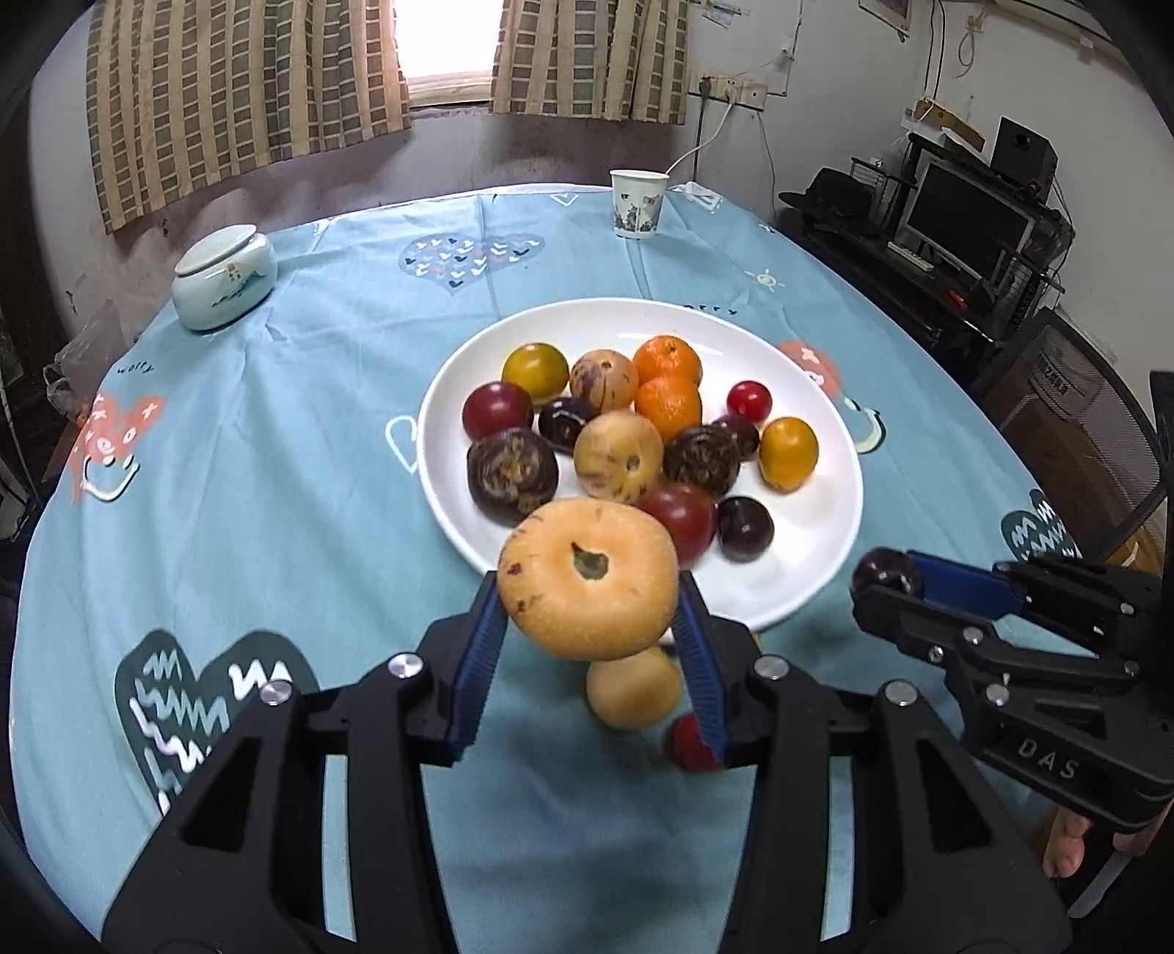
If a vertical crop line were drawn between the tan round fruit at pixel column 585, row 571 and the white ceramic jar at pixel column 226, row 273, which side, left or right, should you keep to retain the white ceramic jar at pixel column 226, row 273?

left

Would it be a mistake to describe the white ceramic jar at pixel column 226, row 273 as being to the right of the tan round fruit at pixel column 585, row 571 in this photo?

yes

